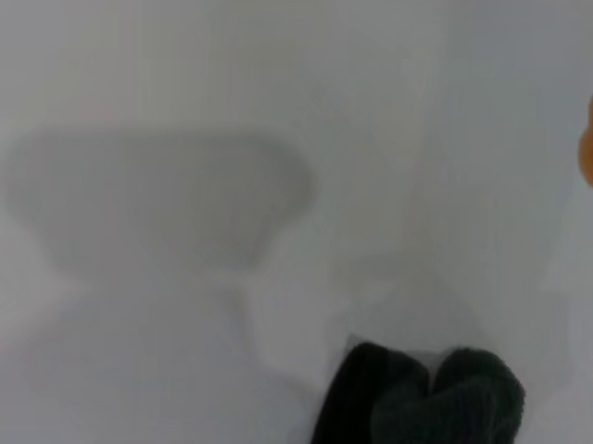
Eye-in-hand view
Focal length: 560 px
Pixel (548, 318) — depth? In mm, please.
218

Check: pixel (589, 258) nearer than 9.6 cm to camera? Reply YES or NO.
NO

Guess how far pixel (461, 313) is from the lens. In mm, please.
214

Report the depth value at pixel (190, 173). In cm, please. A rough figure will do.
21

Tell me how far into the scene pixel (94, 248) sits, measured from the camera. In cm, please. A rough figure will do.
20

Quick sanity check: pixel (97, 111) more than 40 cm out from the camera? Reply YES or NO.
NO

